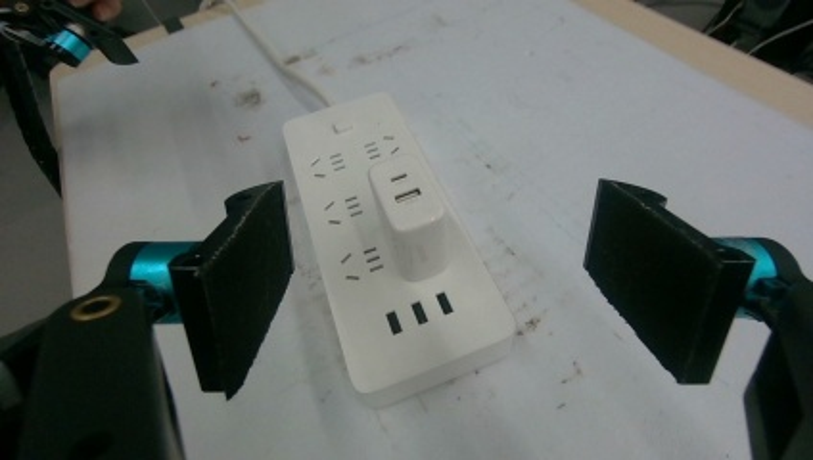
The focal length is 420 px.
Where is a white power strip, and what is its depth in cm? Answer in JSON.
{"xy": [422, 315], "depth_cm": 21.5}
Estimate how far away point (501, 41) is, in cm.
40.2
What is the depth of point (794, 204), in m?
0.26
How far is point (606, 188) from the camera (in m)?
0.10
